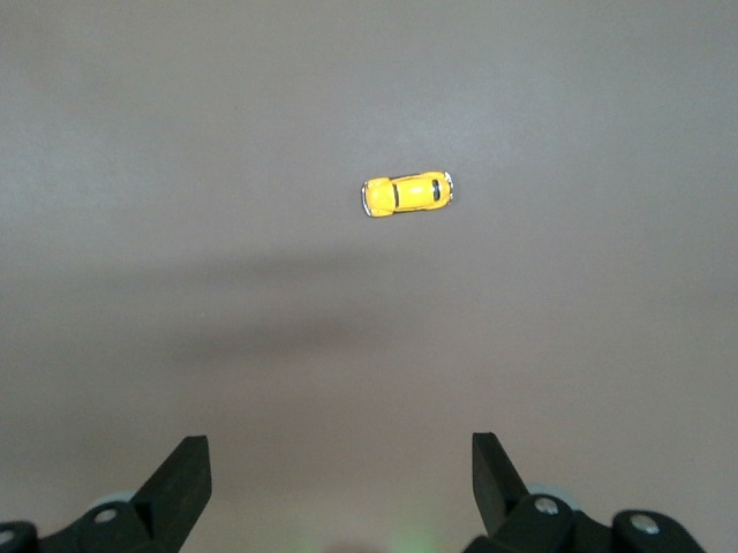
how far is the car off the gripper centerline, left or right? Right: 1.3 inches
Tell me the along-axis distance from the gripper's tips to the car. About 15.5 inches
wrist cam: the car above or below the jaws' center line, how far Up: 4.5 inches
